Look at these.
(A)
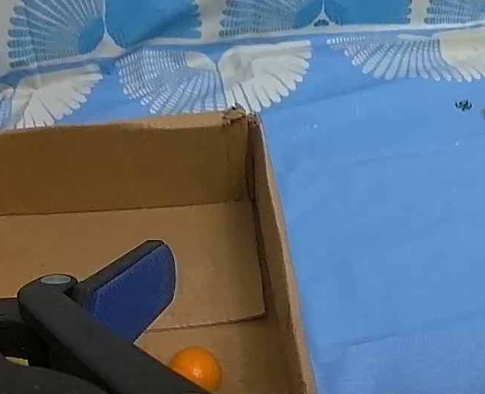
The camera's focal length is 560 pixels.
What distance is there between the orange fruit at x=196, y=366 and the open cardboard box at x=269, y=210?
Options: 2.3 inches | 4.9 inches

4.9 inches

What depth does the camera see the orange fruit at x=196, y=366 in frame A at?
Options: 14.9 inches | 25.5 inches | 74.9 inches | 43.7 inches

14.9 inches

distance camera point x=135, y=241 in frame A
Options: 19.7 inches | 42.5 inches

19.7 inches

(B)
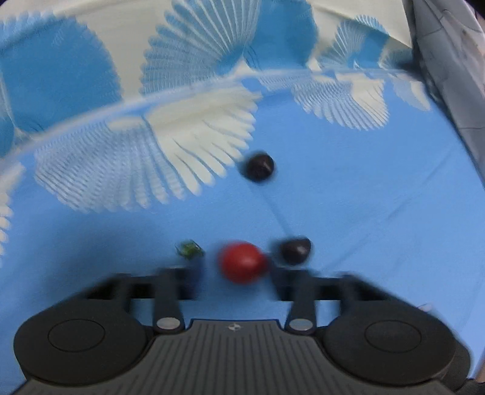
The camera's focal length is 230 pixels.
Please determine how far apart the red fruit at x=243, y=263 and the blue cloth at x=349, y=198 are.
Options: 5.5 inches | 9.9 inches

5.5 inches

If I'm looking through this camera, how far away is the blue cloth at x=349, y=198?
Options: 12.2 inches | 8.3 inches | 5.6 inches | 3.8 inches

8.3 inches

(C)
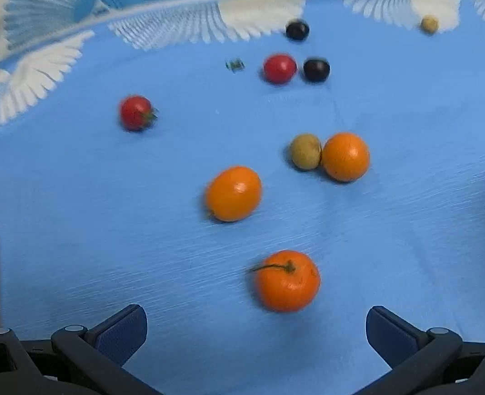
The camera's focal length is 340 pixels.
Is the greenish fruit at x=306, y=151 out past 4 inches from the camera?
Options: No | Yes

Yes

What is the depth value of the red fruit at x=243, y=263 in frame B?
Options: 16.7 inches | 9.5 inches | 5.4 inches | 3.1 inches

5.4 inches

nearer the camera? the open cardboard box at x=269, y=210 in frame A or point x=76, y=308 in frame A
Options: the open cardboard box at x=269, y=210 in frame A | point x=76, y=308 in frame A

point x=76, y=308 in frame A

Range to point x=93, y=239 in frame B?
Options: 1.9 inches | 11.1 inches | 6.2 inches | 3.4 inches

6.2 inches

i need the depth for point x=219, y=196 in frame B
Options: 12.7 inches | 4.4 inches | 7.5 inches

7.5 inches

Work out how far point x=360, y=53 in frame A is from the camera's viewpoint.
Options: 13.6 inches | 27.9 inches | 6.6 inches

27.9 inches

